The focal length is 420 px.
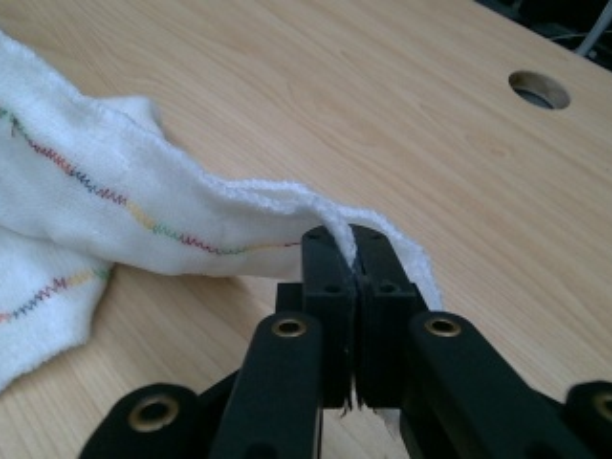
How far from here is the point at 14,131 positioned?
0.146 metres

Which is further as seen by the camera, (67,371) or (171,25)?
(171,25)

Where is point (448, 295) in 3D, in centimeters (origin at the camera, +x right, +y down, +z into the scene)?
(6.9, 3.2, 20.1)

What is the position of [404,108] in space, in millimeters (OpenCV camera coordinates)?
(67, -83, 284)

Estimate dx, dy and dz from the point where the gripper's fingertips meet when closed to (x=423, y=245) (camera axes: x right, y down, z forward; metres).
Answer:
(0.052, 0.000, 0.104)

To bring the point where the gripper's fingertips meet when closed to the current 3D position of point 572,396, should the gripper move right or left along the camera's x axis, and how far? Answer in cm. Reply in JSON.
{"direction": "right", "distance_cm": 2.8}

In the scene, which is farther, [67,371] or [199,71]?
[199,71]

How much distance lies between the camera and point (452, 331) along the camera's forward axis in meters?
0.069

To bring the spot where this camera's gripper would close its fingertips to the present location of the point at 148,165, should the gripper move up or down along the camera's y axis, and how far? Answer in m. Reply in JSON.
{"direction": "up", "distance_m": 0.029}

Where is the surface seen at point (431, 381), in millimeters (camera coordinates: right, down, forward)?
(19, 23, 61)

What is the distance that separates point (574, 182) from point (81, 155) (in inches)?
10.91

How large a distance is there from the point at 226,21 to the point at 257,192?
0.806 feet

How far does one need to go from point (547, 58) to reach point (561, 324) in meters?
0.259

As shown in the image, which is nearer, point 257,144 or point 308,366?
point 308,366

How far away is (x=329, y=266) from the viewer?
0.088 meters

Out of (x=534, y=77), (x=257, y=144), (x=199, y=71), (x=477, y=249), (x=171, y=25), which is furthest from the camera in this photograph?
(x=534, y=77)

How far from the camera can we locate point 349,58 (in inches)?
12.20

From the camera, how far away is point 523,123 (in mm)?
293

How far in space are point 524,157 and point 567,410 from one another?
0.250m

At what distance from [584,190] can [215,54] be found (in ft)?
0.853

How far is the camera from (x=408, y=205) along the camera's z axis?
0.761 feet

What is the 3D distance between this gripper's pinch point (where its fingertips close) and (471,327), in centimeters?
4.7

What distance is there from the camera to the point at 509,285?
210 millimetres

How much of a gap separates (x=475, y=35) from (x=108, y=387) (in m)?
0.377

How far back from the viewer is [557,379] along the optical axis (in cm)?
18.4

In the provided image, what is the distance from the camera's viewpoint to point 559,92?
331 millimetres

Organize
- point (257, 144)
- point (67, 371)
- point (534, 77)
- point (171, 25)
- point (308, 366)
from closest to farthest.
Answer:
1. point (308, 366)
2. point (67, 371)
3. point (257, 144)
4. point (171, 25)
5. point (534, 77)
